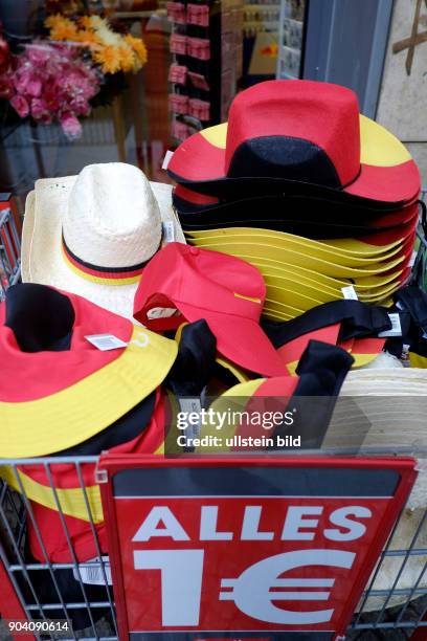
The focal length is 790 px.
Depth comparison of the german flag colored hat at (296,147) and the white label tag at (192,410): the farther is the german flag colored hat.
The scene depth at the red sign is 0.930 metres.
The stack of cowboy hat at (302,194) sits 1.140 metres from the camera.
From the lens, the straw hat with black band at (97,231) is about 1.197 metres away.
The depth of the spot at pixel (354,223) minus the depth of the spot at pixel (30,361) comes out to 0.255 metres.
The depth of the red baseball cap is 1.097 metres.
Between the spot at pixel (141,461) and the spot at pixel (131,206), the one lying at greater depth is the spot at pixel (131,206).
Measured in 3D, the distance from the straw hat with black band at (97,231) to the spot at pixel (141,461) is 0.455 metres.
